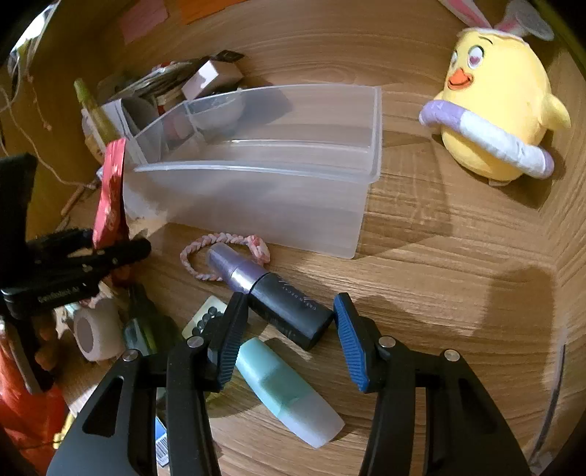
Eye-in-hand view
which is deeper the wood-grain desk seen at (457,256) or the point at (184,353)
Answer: the wood-grain desk seen at (457,256)
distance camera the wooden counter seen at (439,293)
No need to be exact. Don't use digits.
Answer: twelve centimetres
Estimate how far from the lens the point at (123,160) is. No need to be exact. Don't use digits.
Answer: thirteen centimetres
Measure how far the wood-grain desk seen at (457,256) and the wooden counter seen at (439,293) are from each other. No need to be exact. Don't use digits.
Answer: four centimetres
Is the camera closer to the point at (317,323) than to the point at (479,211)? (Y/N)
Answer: Y
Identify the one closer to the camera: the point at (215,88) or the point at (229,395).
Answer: the point at (229,395)
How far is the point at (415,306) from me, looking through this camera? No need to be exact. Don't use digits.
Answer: twelve centimetres
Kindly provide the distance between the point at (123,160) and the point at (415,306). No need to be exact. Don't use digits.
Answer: twenty-three centimetres
